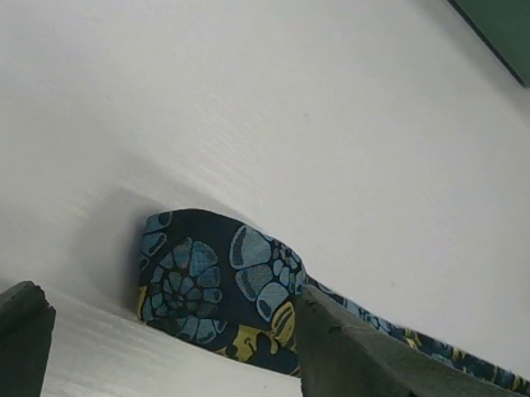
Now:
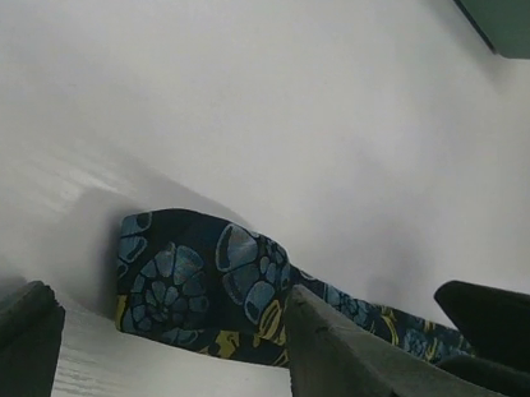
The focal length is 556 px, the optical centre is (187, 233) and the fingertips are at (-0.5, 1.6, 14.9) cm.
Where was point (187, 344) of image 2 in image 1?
[205, 342]
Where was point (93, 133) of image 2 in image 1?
[121, 140]
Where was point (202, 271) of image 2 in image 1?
[216, 266]
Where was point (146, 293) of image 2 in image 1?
[164, 282]
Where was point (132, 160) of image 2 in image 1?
[156, 166]
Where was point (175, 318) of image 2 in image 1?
[190, 306]
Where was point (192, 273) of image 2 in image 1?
[206, 267]
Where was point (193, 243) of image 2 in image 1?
[208, 239]
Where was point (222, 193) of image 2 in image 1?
[242, 201]
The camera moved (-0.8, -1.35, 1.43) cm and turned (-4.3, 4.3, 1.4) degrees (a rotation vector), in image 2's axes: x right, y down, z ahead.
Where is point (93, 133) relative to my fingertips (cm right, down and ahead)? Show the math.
Match in image 1: (121, 140)
Lens distortion: small
Corrected for the turn = (121, 140) rotated by (4.3, -4.3, -1.4) degrees = (74, 97)
Parallax in y = 97 − 133 = -36 px
Pixels from centre = 97 − 233 = -136 px
Depth = (focal length × move down − pixels from centre × move ahead) / parallax = (556 × (-1.35) − (-136) × 1.43) / (-36) = (-750.6 − (-194.48)) / (-36) = -556.12 / (-36) = 15.4 cm
Right of the camera = (x − centre x) × depth / focal length = (93 − 187) × 15.4 / 556 = -2.6 cm
Down from the camera = (y − centre y) × depth / focal length = (133 − 233) × 15.4 / 556 = -2.8 cm
Offset = (right, down, depth) − fingertips = (-2.6, -2.8, 15.4) − (-0.5, 1.6, 14.9) = (-2.1, -4.4, 0.5) cm
Between the fingers? no
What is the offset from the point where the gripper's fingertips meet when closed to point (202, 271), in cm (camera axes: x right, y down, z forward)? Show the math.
Match in image 1: (216, 266)
Lens distortion: small
Corrected for the turn = (216, 266) rotated by (4.3, -4.3, -1.4) degrees = (175, 224)
Parallax in y = 224 − 271 = -47 px
Pixels from centre = 224 − 233 = -9 px
Depth = (focal length × move down − pixels from centre × move ahead) / parallax = (556 × (-1.35) − (-9) × 1.43) / (-47) = (-750.6 − (-12.87)) / (-47) = -737.73 / (-47) = 15.7 cm
Right of the camera = (x − centre x) × depth / focal length = (202 − 187) × 15.7 / 556 = 0.4 cm
Down from the camera = (y − centre y) × depth / focal length = (271 − 233) × 15.7 / 556 = 1.1 cm
Offset = (right, down, depth) − fingertips = (0.4, 1.1, 15.7) − (-0.5, 1.6, 14.9) = (0.9, -0.5, 0.8) cm
Between the fingers? maybe
